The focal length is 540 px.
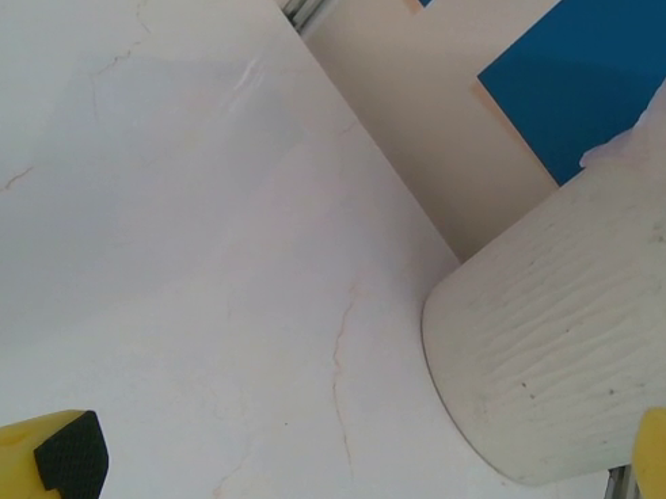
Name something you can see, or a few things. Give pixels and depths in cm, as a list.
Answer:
- bin (575,347): 38.2 cm

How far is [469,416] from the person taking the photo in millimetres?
446

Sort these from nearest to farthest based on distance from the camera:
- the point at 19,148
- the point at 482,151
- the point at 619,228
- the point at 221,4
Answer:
the point at 19,148 → the point at 619,228 → the point at 221,4 → the point at 482,151

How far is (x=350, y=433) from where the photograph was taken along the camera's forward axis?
0.38 meters

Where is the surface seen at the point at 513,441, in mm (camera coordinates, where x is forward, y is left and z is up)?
(422, -145, -154)

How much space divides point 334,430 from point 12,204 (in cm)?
24.8

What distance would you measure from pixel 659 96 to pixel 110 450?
0.42 m

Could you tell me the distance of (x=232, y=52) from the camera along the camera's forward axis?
0.56 meters

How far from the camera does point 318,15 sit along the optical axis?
729 mm

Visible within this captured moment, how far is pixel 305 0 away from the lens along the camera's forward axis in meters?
0.71

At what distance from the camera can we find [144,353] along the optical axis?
0.32 metres

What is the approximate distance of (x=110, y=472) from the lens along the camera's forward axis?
0.27 metres

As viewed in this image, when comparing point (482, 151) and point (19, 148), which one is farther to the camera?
point (482, 151)

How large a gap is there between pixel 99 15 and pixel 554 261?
427mm

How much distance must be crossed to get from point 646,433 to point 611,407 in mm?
324

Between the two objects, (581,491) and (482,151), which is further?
(482,151)

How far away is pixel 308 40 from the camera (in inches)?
29.87

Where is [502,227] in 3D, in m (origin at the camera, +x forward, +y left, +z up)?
(0.665, -0.215, 0.028)
